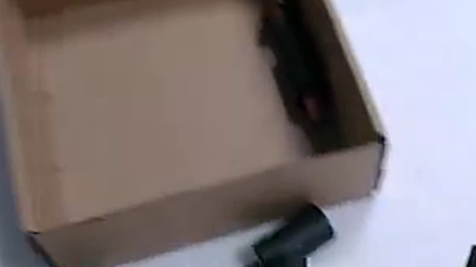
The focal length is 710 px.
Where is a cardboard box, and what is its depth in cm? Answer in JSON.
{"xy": [154, 138], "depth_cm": 35.4}
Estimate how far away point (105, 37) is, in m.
0.381
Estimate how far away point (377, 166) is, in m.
0.324
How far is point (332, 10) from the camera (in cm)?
33.2
